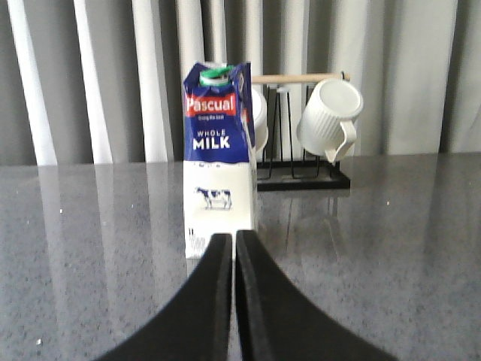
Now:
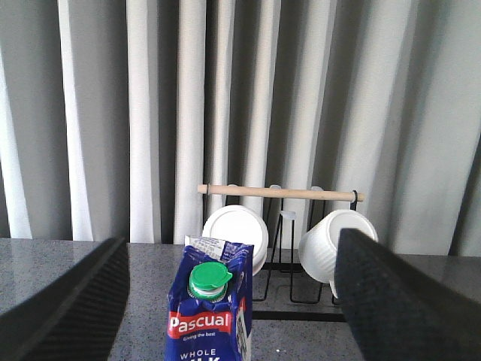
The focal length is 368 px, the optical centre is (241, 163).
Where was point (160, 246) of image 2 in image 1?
[173, 162]
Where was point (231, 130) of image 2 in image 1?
[228, 42]
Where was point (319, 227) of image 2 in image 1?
[311, 98]
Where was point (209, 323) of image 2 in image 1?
[218, 107]
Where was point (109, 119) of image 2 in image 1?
[117, 44]
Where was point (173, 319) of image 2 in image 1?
[189, 99]
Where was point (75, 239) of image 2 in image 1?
[96, 162]
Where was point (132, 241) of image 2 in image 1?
[148, 161]
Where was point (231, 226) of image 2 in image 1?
hidden
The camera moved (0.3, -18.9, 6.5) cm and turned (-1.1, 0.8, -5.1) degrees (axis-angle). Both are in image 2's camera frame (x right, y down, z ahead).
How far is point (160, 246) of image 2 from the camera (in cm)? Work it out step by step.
Same point in image 1: (173, 162)
Lens distortion: small
Corrected for the turn = (173, 162) rotated by (1.1, -0.8, 5.1) degrees = (168, 149)
Disparity in y = 149 − 246 = -97 px
Pixels from centre = 149 − 163 = -14 px
Depth = (focal length × move down − pixels from centre × move ahead) / disparity = (368 × (-18.9) − (-14) × 6.5) / (-97) = (-6955.2 − (-91)) / (-97) = -6864.2 / (-97) = 70.8 cm
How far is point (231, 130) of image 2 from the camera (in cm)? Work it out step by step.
Same point in image 1: (228, 42)
Lens distortion: small
Corrected for the turn = (228, 42) rotated by (1.1, -0.8, 5.1) degrees = (234, 33)
Disparity in y = 33 − 130 = -97 px
Pixels from centre = 33 − 163 = -130 px
Depth = (focal length × move down − pixels from centre × move ahead) / disparity = (368 × (-18.9) − (-130) × 6.5) / (-97) = (-6955.2 − (-845)) / (-97) = -6110.2 / (-97) = 63.0 cm
